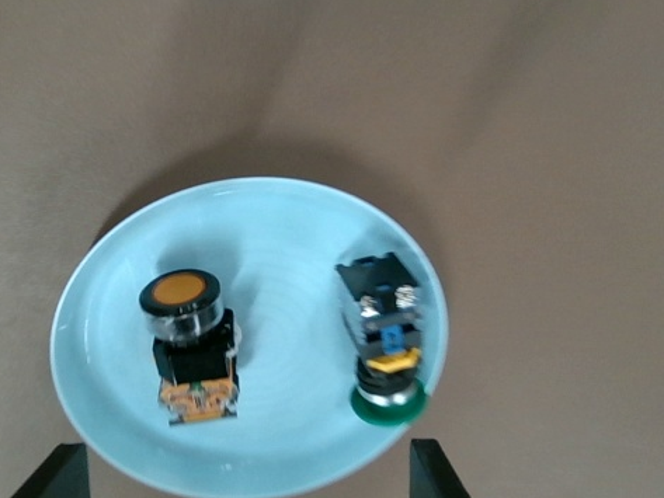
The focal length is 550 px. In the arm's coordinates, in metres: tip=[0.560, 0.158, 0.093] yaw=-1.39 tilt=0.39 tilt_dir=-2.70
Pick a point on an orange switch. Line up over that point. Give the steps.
Orange switch: at (191, 345)
Going straight down, the gripper lands at: (240, 277)
Gap right in the image ≈ -0.023 m
Gap up in the image ≈ -0.012 m
Image right, in the arm's axes = (cos(yaw), sin(yaw)) = (cos(-1.39), sin(-1.39)) = (0.180, -0.984)
Image up, in the arm's axes = (-sin(yaw), cos(yaw)) = (0.984, 0.180)
Move = gap right · image right + gap up · image up = -0.023 · (0.180, -0.984) + (-0.012) · (0.984, 0.180) = (-0.016, 0.020) m
Goal = tip + move = (0.560, 0.158) + (-0.016, 0.020) = (0.544, 0.178) m
Distance to move = √((-0.016)² + 0.020²) = 0.026 m
Lined up before the move (within 0.02 m)? 0.026 ≥ 0.02, so no
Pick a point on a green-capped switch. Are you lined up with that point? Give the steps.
Green-capped switch: at (385, 335)
Going straight down, the gripper lands at: (240, 277)
Gap right in the image ≈ 0.061 m
Gap up in the image ≈ -0.013 m
Image right, in the arm's axes = (cos(yaw), sin(yaw)) = (cos(-1.39), sin(-1.39)) = (0.180, -0.984)
Image up, in the arm's axes = (-sin(yaw), cos(yaw)) = (0.984, 0.180)
Move = gap right · image right + gap up · image up = 0.061 · (0.180, -0.984) + (-0.013) · (0.984, 0.180) = (-0.002, -0.062) m
Goal = tip + move = (0.560, 0.158) + (-0.002, -0.062) = (0.558, 0.096) m
Distance to move = √((-0.002)² + (-0.062)²) = 0.062 m
Lined up (within 0.02 m)? 0.062 ≥ 0.02, so no
